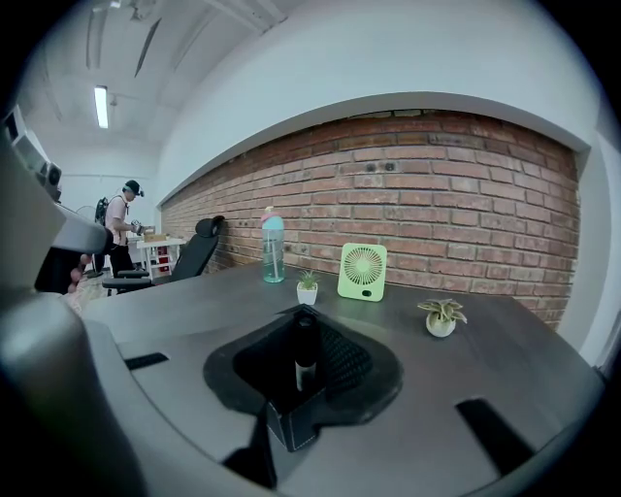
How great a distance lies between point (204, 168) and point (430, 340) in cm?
159.9

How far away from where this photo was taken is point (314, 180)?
64.2 centimetres

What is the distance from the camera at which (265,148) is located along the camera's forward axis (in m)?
0.773

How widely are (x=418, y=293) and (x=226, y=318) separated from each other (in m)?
0.582

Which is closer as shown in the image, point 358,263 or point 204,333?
point 204,333

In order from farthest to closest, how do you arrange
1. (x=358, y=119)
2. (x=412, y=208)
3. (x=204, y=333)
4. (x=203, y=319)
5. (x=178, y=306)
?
(x=358, y=119) → (x=412, y=208) → (x=178, y=306) → (x=203, y=319) → (x=204, y=333)

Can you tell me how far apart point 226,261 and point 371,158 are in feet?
3.846

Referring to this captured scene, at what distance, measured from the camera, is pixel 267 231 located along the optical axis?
0.506m

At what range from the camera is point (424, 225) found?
445 mm

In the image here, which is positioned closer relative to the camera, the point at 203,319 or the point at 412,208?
the point at 203,319

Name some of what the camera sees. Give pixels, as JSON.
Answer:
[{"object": "black marker", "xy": [305, 352]}]

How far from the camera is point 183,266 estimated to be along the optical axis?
0.881 m

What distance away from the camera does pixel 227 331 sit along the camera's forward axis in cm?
25.9

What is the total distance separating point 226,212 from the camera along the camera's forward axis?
3.363ft

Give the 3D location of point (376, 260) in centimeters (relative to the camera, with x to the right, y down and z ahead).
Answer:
(19.8, 4.5, 40.7)

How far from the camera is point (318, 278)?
23.25 inches

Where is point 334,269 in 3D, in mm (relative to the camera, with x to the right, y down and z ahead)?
(110, 106, 636)

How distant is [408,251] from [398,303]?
20.8 centimetres
